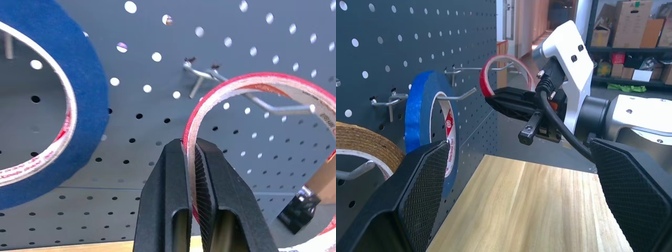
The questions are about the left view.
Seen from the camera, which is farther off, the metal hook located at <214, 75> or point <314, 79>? point <314, 79>
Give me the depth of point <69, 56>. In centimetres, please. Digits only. 10.6
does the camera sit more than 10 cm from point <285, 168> Yep.
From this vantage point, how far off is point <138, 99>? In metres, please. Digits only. 0.155
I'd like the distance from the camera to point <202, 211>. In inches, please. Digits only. 2.8
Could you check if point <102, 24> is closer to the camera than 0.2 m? Yep.
